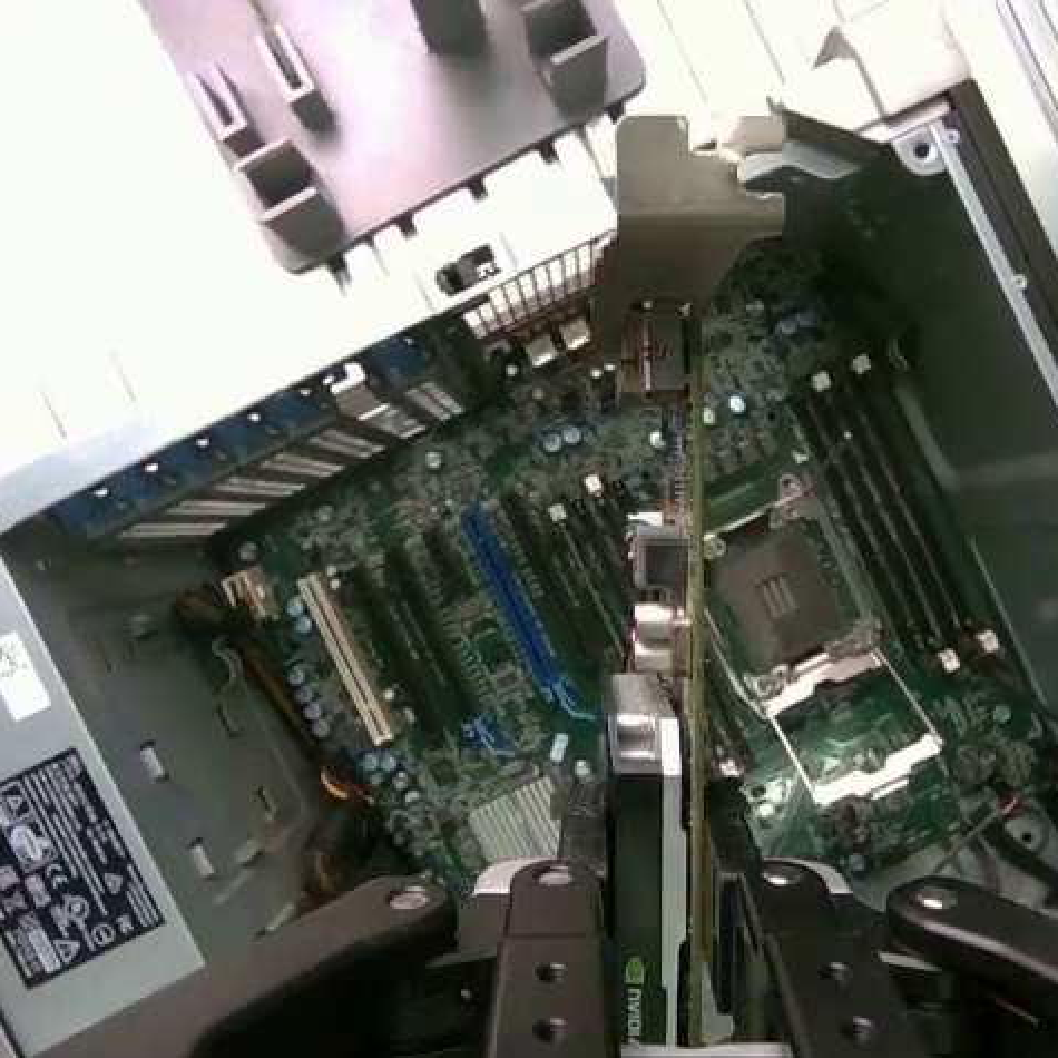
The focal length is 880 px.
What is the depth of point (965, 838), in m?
0.404
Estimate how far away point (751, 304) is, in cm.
42.0
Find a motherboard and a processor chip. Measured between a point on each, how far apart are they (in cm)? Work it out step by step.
Motherboard: pixel (448, 591), depth ≈ 42.4 cm
Processor chip: pixel (774, 589), depth ≈ 42.2 cm
Offset across the image ≈ 15.6 cm
Depth offset = 42.4 - 42.2 = 0.2 cm
Straight-line distance = sqrt(offset across the image^2 + depth offset^2) = sqrt(15.6^2 + 0.2^2) = 15.6 cm
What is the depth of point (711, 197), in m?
0.118
